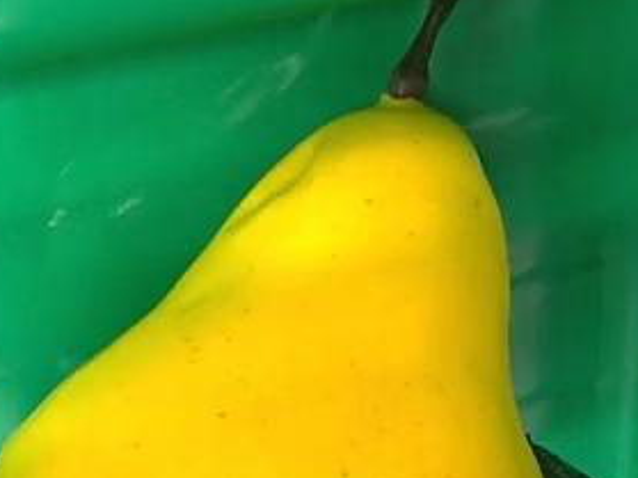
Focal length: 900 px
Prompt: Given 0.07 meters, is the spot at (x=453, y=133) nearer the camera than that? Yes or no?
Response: No.

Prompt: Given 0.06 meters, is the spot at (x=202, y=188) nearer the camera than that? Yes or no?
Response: No.

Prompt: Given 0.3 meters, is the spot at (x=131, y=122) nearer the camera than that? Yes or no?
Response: Yes.

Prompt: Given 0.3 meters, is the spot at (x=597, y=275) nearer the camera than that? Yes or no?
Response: Yes.

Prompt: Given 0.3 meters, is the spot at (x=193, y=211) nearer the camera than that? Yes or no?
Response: Yes.

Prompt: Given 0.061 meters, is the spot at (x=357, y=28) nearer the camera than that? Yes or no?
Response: No.

